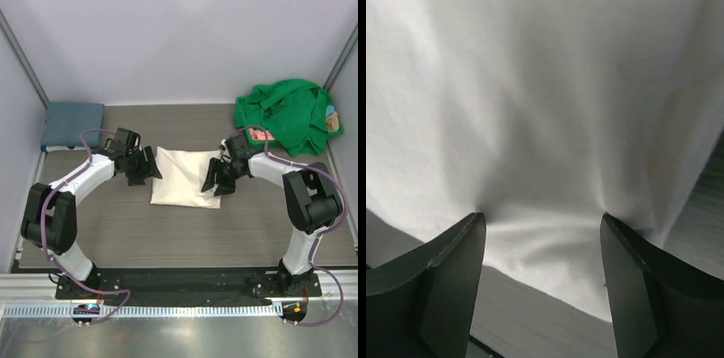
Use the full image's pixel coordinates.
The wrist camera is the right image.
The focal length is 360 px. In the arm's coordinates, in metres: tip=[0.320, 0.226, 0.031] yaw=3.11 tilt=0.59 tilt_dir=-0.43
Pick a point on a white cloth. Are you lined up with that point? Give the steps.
White cloth: at (530, 80)
Going straight down, the gripper lands at: (549, 213)
Offset right in the image: about -0.010 m
Offset up in the image: about 0.057 m
Image right, in the arm's axes = (cos(yaw), sin(yaw)) = (cos(3.11), sin(3.11)) = (-1.000, 0.032)
Image up, in the arm's axes = (-sin(yaw), cos(yaw)) = (-0.032, -1.000)
Move = offset right * image right + offset up * image up = -0.010 * (-1.000, 0.032) + 0.057 * (-0.032, -1.000) = (0.008, -0.057) m
Target = tip + move = (0.320, 0.226) + (0.008, -0.057) = (0.328, 0.169) m
Distance to move = sqrt(0.008^2 + (-0.057)^2) = 0.058 m
Lined up (within 0.02 m)? 0.058 >= 0.02, so no
